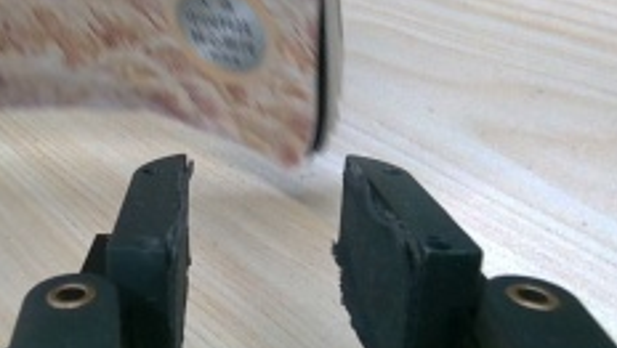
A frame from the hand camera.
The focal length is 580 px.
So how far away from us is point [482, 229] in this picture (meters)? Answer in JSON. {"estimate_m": 0.169}
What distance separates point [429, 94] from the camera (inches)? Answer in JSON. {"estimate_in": 7.9}
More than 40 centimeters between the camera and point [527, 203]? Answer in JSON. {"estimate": false}
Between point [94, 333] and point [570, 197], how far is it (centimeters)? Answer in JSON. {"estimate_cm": 14.7}
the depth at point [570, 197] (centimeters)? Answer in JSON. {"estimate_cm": 17.2}
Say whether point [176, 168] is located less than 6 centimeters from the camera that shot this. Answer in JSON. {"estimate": false}
